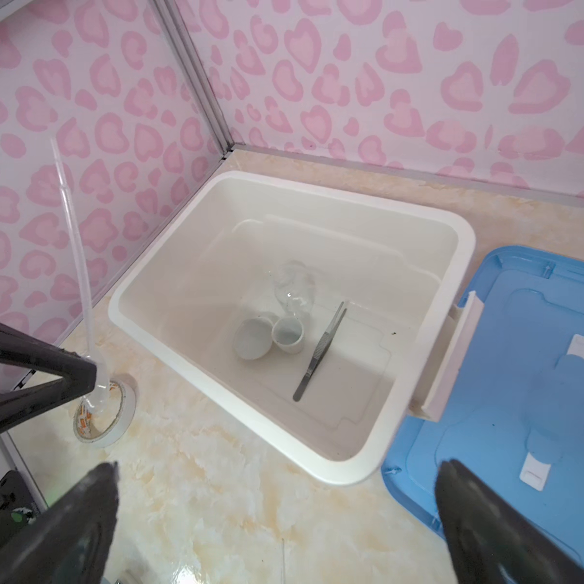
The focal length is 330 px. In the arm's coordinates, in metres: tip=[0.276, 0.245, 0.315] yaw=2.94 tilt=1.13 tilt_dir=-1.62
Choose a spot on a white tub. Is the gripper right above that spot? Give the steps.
White tub: pixel (387, 252)
Where the gripper would land: (370, 531)
Gap right in the image ≈ 0.069 m
Gap up in the image ≈ 0.225 m
Image right, in the arm's axes = (cos(yaw), sin(yaw)) = (cos(2.94), sin(2.94)) = (-0.980, 0.200)
Image up, in the arm's axes = (-sin(yaw), cos(yaw)) = (-0.200, -0.980)
Move = gap right × image right + gap up × image up = 0.069 × (-0.980, 0.200) + 0.225 × (-0.200, -0.980) = (-0.113, -0.207) m
Goal = tip + move = (0.276, 0.245) + (-0.113, -0.207) = (0.163, 0.038) m
Length of the move = √((-0.113)² + (-0.207)²) = 0.236 m
Lined up (within 0.02 m)? 0.236 ≥ 0.02, so no
